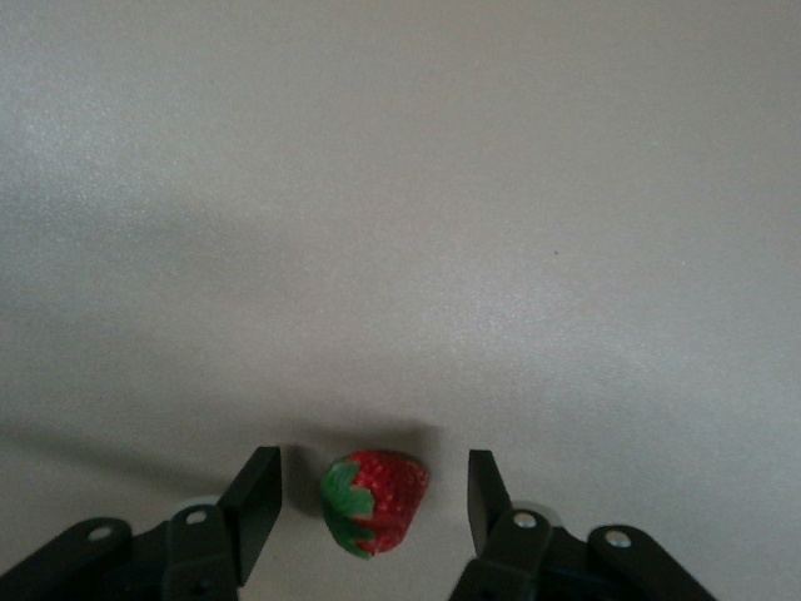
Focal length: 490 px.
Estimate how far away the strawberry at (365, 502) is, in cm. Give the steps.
Physical size ≈ 3.0 cm
Edge pixels: (345, 547), (390, 451)
Size in pixels = √((390 - 345)² + (547 - 451)²) = 106 px
Depth = focal length × physical size / size in pixels = 490 × 3.0 / 106 = 13.9 cm
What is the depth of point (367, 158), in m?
0.162
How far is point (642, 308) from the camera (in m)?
0.180
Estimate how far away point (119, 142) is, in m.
0.149
